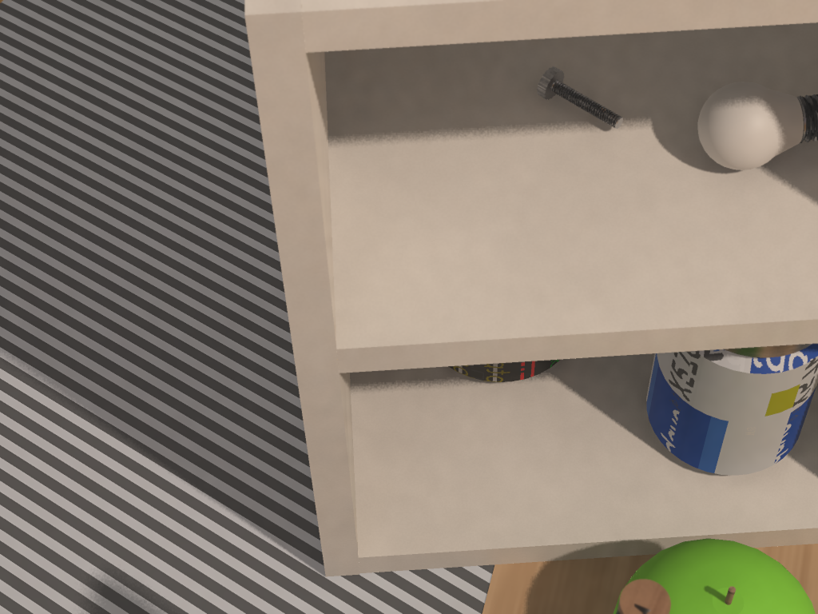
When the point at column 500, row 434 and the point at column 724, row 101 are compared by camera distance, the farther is the point at column 500, row 434.
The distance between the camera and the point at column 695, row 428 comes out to 63.7 cm.
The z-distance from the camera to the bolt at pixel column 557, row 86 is 57.8 cm.
